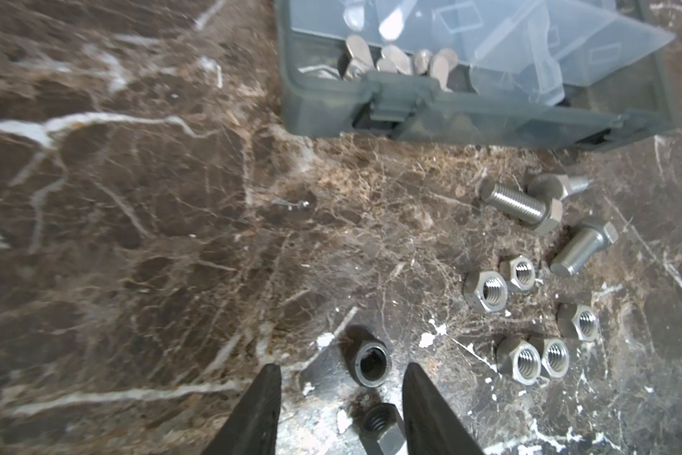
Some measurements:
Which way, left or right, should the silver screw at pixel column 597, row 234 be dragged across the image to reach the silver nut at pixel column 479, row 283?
left
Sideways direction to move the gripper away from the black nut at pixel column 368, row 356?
left
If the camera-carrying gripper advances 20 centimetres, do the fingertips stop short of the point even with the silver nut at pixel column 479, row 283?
nope
